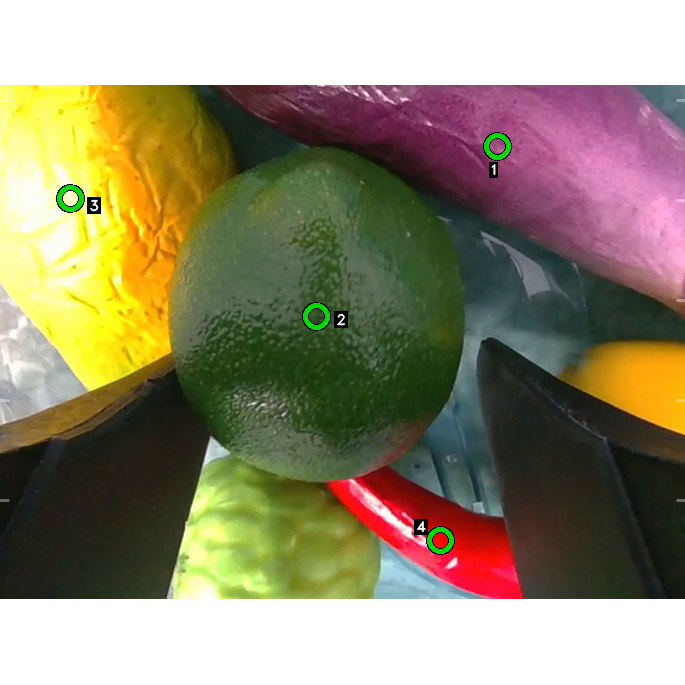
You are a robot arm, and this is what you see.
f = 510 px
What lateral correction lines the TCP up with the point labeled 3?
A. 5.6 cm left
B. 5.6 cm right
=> A
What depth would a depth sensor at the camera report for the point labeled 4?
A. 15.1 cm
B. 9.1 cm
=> A
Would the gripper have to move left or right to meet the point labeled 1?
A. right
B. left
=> A
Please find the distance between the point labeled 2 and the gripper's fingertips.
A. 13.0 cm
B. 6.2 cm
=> B
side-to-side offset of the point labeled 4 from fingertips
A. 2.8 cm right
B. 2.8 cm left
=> A
